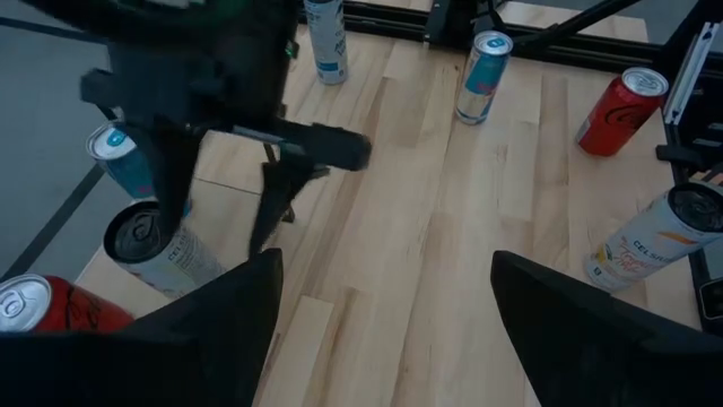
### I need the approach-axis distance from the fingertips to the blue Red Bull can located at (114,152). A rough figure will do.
Projected onto the approach axis, the distance from the fingertips to the blue Red Bull can located at (114,152) comes to 25 cm.

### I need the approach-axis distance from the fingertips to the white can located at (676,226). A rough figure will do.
Projected onto the approach axis, the distance from the fingertips to the white can located at (676,226) comes to 21 cm.

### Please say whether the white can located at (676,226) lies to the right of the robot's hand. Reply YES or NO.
YES

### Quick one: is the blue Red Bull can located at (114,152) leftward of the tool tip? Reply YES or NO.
YES

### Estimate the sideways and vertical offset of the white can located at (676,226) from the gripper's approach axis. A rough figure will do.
To center the white can located at (676,226) on the tool axis, the gripper moves 28 cm right and 7 cm down.

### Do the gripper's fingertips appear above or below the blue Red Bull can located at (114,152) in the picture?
In the picture, the gripper's fingertips are below the blue Red Bull can located at (114,152).

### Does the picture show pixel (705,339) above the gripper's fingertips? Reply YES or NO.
NO.

